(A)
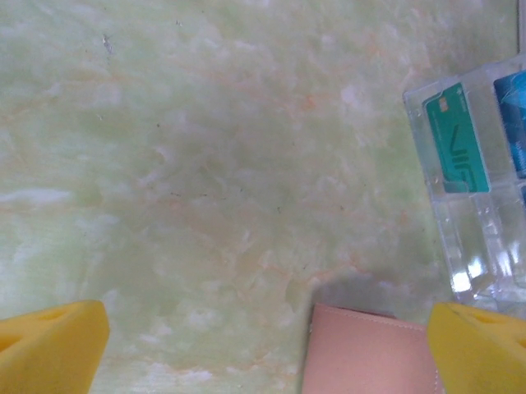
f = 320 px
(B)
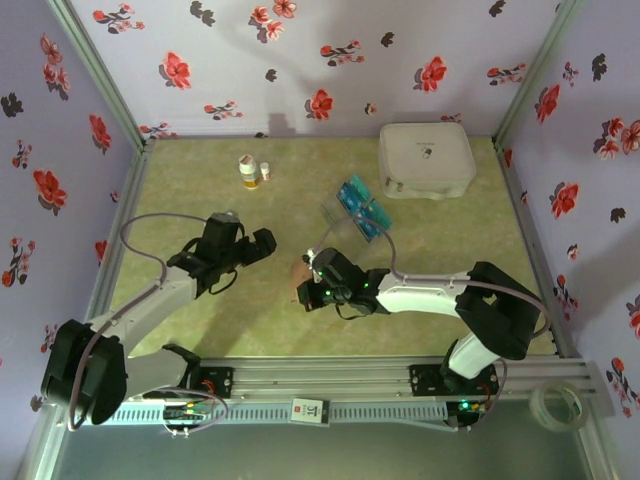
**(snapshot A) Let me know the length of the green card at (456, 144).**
Around 0.087 metres

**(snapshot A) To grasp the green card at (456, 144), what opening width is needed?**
Around 0.032 metres

